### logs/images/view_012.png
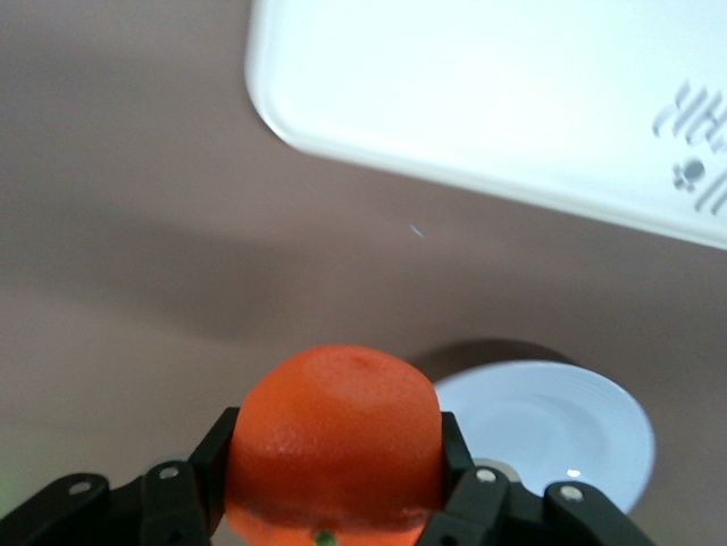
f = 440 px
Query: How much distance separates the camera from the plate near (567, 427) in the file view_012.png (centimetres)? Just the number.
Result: 32.2
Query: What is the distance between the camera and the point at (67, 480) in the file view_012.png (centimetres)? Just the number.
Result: 10.4
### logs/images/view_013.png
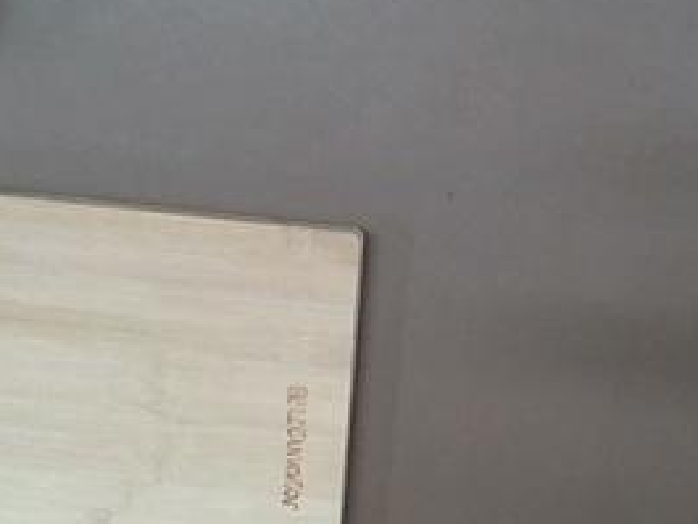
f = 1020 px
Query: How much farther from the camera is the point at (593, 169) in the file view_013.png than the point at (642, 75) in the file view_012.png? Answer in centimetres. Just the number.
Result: 25.9
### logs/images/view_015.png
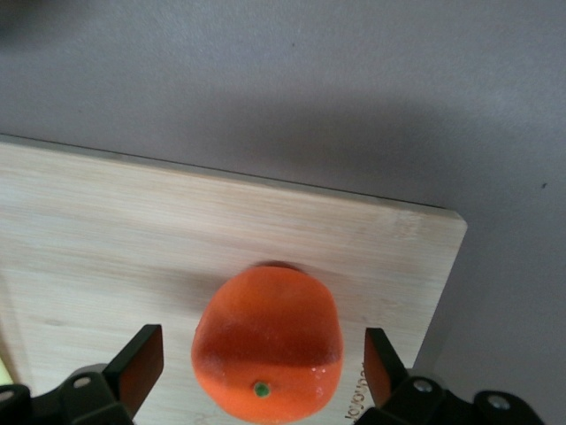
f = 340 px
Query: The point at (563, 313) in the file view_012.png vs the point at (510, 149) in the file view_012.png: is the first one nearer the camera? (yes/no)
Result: No.
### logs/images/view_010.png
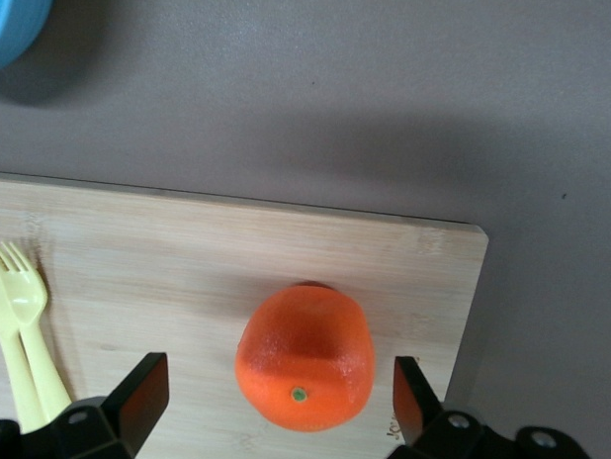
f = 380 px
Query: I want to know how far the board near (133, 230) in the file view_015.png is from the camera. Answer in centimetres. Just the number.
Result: 18.3
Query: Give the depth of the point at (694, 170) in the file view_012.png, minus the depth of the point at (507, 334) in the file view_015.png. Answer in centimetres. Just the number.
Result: 5.0
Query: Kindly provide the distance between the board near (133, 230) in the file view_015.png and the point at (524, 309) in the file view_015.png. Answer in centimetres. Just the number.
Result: 23.8
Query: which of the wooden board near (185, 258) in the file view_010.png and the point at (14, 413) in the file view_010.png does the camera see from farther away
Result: point at (14, 413) in the file view_010.png
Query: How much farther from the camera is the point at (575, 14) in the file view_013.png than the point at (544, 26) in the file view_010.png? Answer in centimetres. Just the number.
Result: 30.2
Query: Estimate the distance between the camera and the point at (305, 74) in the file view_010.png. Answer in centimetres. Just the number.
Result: 20.0
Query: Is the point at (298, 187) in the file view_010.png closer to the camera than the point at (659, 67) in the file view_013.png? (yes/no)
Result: Yes.
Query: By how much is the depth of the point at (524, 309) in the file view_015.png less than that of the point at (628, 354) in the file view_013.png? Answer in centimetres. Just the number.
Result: 31.0
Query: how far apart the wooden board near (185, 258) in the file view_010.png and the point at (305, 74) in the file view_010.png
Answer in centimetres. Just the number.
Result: 12.3
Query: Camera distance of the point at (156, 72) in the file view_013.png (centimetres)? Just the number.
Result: 52.4
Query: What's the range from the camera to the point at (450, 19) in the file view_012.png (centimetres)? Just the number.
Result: 22.9
